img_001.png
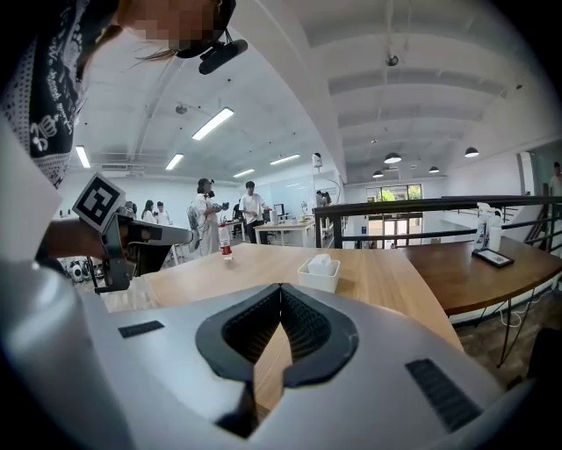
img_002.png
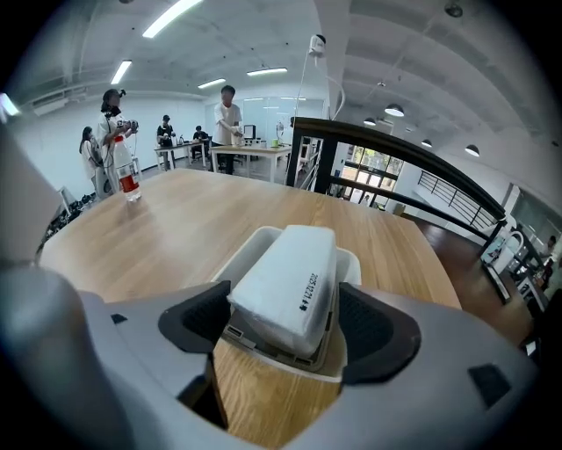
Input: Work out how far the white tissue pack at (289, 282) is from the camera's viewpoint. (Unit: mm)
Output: 74 millimeters.
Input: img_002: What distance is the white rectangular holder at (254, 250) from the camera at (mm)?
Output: 137 millimeters.
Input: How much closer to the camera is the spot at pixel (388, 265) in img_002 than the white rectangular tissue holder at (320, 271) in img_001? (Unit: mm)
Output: 194 millimeters.
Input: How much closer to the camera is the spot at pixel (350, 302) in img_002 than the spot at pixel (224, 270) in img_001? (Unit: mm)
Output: 552 millimeters.
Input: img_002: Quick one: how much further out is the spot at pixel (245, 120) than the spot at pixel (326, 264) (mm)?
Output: 4078 millimeters.
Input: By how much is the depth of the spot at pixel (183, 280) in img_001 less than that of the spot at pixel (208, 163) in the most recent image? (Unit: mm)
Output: 3087 millimeters.
